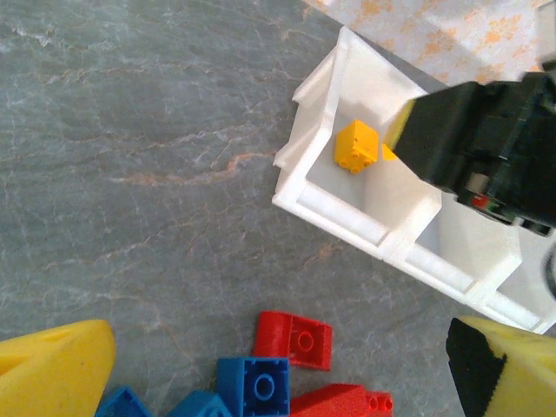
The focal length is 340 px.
<question>To pick up the yellow lego at [356, 151], how wide is it across (centimetres)?</question>
<answer>around 5.4 cm</answer>
<question>Tell me which of the yellow lego at [356, 151] and the blue lego at [252, 384] is more distant from the lens.</question>
<answer>the yellow lego</answer>
<question>distance camera the red lego at [301, 339]
Use centimetres.</question>
<answer>around 25.0 cm</answer>
<question>What's the distance to the blue brick at [122, 404] from the camera position (centimetres)?</question>
<answer>around 17.9 cm</answer>
